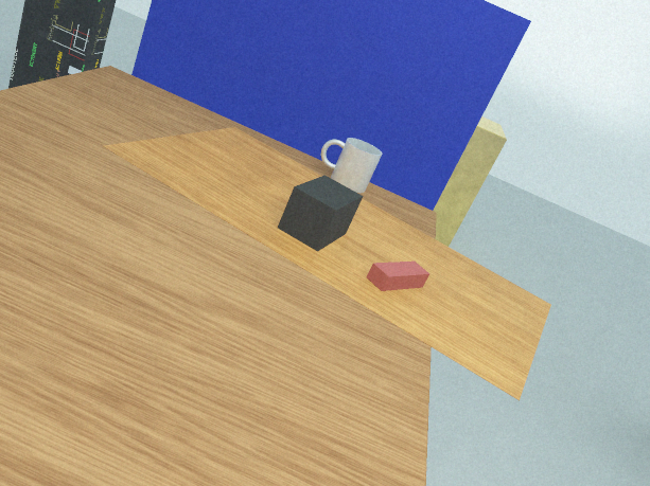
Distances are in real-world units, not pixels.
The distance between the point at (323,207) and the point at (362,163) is 0.32 m.
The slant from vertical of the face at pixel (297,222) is 0 degrees.
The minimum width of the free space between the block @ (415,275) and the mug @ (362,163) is 0.29 m.
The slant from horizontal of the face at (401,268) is 0 degrees.
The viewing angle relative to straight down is 67 degrees.
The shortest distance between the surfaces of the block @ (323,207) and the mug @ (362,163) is 0.20 m.
